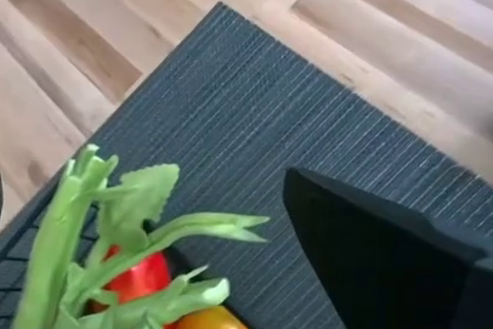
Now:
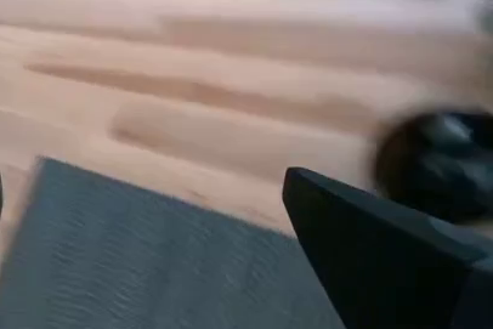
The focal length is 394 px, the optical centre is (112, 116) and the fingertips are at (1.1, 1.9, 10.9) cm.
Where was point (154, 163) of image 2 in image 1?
[320, 42]
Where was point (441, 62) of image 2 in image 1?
out of view
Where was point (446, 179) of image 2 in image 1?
out of view
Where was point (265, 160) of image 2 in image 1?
[424, 76]
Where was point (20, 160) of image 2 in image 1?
[198, 0]
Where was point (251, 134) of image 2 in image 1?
[422, 52]
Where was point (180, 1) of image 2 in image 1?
out of view
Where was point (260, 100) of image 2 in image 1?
[447, 29]
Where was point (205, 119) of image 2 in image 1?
[384, 25]
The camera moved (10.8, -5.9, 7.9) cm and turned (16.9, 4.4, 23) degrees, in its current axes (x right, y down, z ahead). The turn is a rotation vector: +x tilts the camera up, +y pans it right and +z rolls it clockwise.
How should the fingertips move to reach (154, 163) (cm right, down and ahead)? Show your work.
Same point in image 1: (320, 42)
Lens distortion: small
With the camera's turn undone = (320, 42) rotated by (-16.9, -4.4, -23) degrees = (257, 92)
Parallax in x = 257 − 154 = 103 px
Pixels from centre = 257 − 112 = 145 px
Depth = (focal length × move right − pixels from centre × move ahead) ÷ parallax = (394 × 10.8 − 145 × 7.9) ÷ 103 = (4255.2 − 1145.5) ÷ 103 = 3109.7 ÷ 103 = 30.2 cm
Right of the camera = (x − centre x) × depth ÷ focal length = (154 − 112) × 30.2 ÷ 394 = 3.2 cm
Down from the camera = (y − centre y) × depth ÷ focal length = (163 − 116) × 30.2 ÷ 394 = 3.6 cm
From the fingertips = (right, down, depth) − fingertips = (3.2, 3.6, 30.2) − (1.1, 1.9, 10.9) = (2.1, 1.7, 19.3) cm
Between the fingers? no
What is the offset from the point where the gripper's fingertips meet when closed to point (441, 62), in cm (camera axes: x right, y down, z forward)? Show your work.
Same point in image 1: out of view, so can't triangulate
Estimated depth ≈ 24.0 cm
Right of the camera ≈ 20.3 cm
Down from the camera ≈ -3.3 cm
From the fingertips = (right, down, depth) − fingertips = (20.3, -3.3, 24.0) − (1.1, 1.9, 10.9) = (19.2, -5.2, 13.1) cm
Between the fingers? no
